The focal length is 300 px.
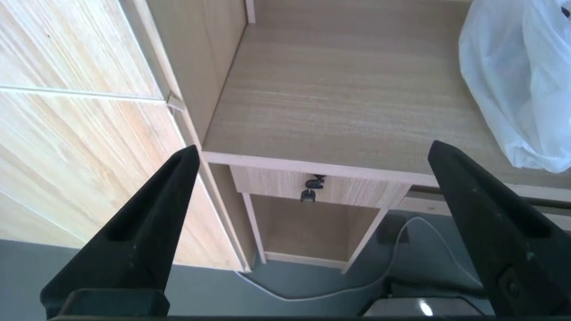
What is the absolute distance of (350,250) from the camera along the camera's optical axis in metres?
0.87

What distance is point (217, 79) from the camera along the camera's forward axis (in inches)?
18.15

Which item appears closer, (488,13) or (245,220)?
(488,13)

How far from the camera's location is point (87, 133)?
15.36 inches

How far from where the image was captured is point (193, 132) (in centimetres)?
39.3

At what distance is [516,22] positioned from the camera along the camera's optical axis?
416 millimetres

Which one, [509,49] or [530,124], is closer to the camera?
[530,124]

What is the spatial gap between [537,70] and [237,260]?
29.22 inches

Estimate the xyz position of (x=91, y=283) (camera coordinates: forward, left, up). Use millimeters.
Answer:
(70, 46, -29)

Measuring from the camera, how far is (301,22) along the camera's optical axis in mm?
603

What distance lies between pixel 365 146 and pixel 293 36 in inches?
11.02

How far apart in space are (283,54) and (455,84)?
0.980ft

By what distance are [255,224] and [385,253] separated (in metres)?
0.56

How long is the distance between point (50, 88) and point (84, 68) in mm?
65

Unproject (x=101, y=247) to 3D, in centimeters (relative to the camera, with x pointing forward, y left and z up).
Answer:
(7.9, 4.9, -2.3)

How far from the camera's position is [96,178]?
0.49 metres

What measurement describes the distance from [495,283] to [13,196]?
0.80 meters

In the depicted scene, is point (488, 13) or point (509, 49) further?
point (488, 13)

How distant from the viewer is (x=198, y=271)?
99.7 cm

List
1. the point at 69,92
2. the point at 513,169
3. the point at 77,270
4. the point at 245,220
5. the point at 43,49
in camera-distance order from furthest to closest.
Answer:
the point at 245,220, the point at 513,169, the point at 69,92, the point at 43,49, the point at 77,270

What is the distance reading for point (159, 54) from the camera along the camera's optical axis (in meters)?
0.29

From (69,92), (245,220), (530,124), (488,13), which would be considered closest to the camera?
(69,92)

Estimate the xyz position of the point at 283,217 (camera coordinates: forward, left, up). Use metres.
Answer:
(0.984, 0.009, -0.190)
